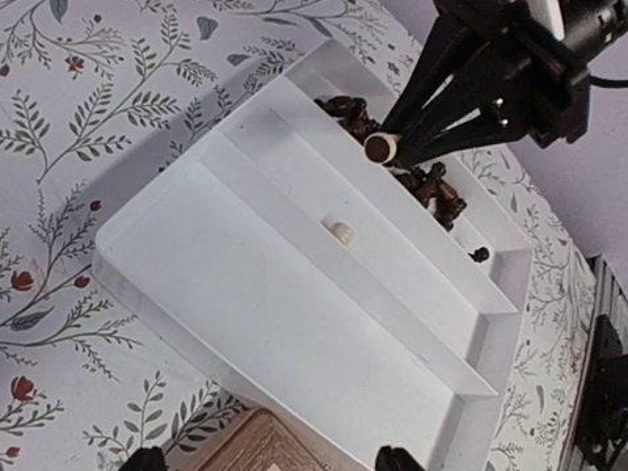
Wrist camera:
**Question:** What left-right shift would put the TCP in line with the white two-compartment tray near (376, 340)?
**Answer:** 6.9 centimeters right.

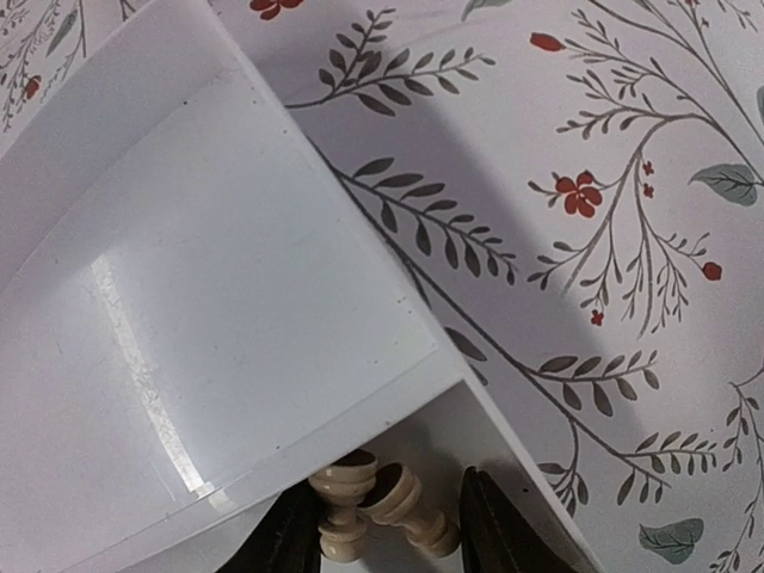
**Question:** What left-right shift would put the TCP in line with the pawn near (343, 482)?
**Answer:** 1.0 centimeters left.

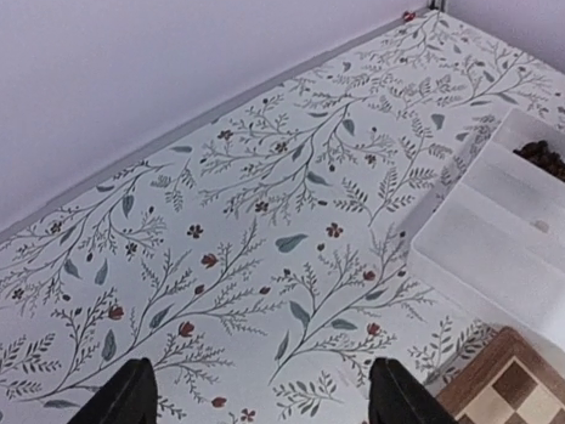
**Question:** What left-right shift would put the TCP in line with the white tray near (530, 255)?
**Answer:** 26.8 centimeters right.

